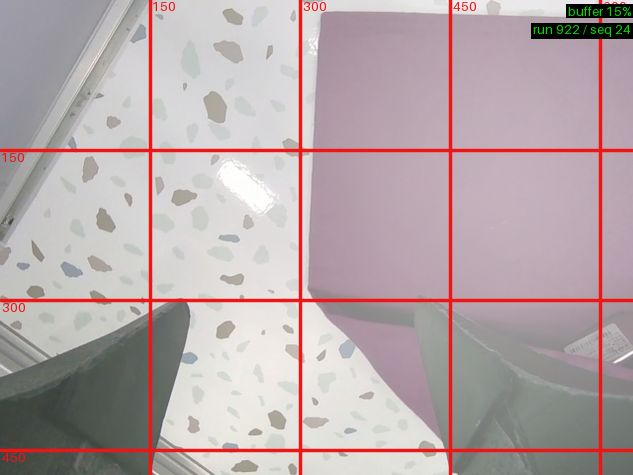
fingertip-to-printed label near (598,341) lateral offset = right 20.5 cm
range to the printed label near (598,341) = 27.2 cm
